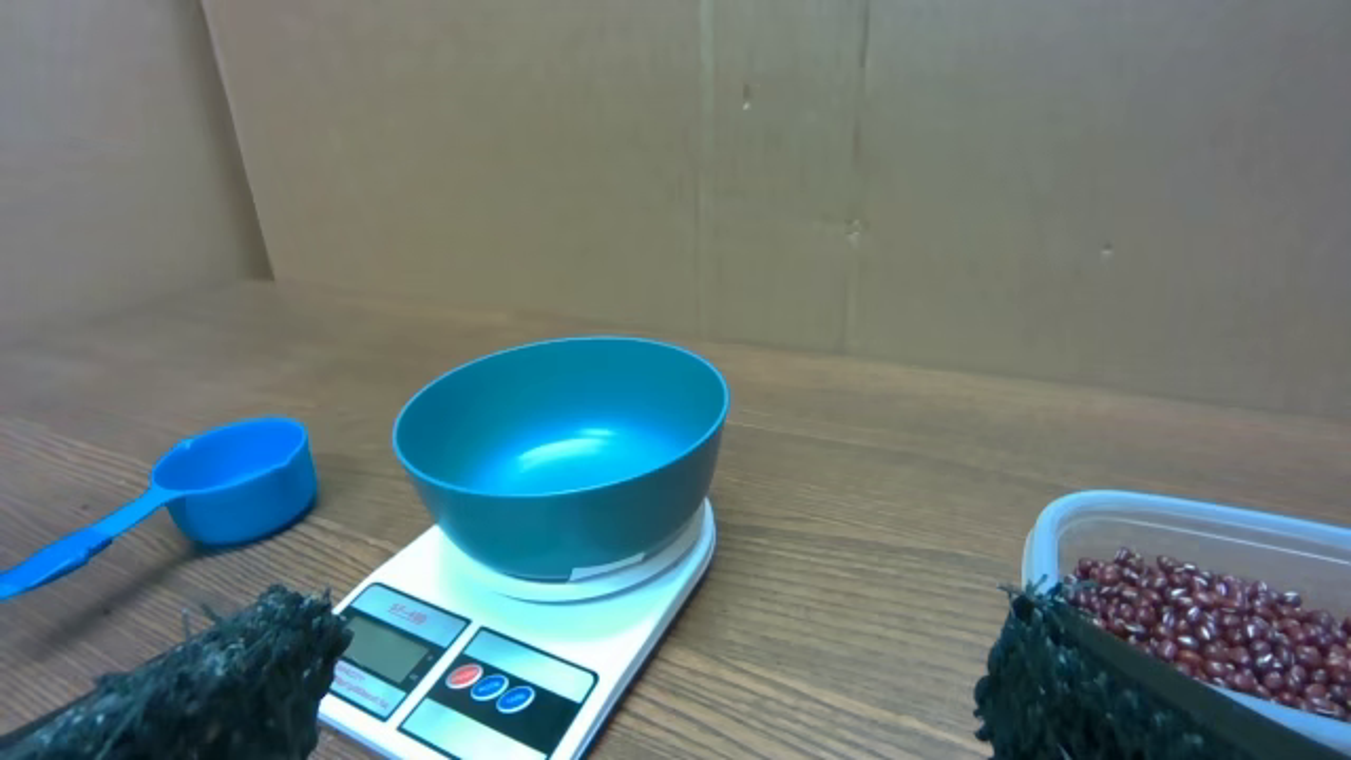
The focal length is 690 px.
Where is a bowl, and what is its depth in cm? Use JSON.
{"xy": [556, 440], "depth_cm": 42.1}
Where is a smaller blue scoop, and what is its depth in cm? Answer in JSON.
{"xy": [226, 499], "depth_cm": 39.8}
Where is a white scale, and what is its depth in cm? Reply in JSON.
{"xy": [490, 663], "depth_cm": 30.2}
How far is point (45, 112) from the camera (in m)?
0.745
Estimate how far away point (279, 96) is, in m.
0.827
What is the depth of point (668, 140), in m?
0.633
